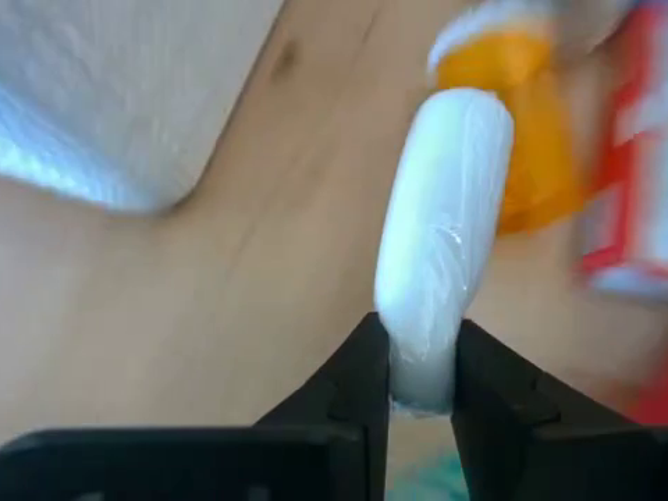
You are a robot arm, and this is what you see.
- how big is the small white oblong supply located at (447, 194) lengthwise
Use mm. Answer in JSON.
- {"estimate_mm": 73}
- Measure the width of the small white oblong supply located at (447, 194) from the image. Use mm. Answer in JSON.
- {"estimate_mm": 23}
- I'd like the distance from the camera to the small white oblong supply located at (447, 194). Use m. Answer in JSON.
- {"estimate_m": 0.097}
